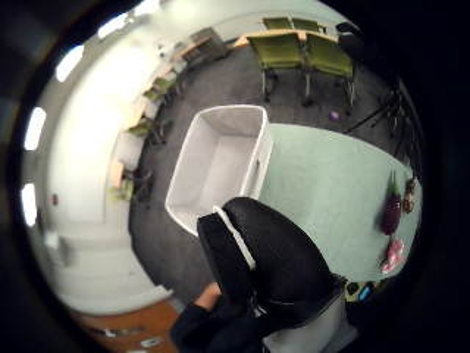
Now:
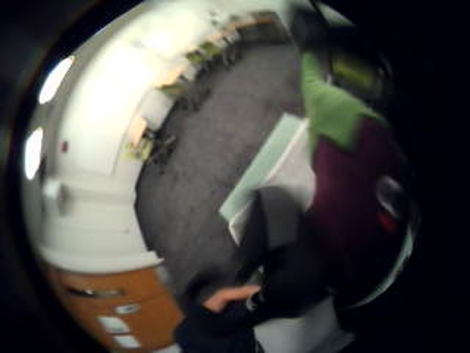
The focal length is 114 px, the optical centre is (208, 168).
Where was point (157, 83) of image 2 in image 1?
[124, 126]
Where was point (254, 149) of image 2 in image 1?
hidden
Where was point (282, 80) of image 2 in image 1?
[226, 94]
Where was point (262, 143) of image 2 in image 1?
hidden
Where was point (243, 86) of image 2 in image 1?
[196, 111]
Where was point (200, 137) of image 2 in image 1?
[172, 165]
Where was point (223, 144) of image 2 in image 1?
hidden
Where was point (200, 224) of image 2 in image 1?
[193, 243]
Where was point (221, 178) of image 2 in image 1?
hidden
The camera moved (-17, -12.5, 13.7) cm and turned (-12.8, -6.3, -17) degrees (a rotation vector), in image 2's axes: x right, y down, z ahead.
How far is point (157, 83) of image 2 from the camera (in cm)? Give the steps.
In image 1: (124, 126)
Lens distortion: too large to triangulate
Depth ≈ 175.4 cm
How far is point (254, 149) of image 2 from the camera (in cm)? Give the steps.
In image 1: hidden, so can't triangulate
Depth ≈ 114.8 cm
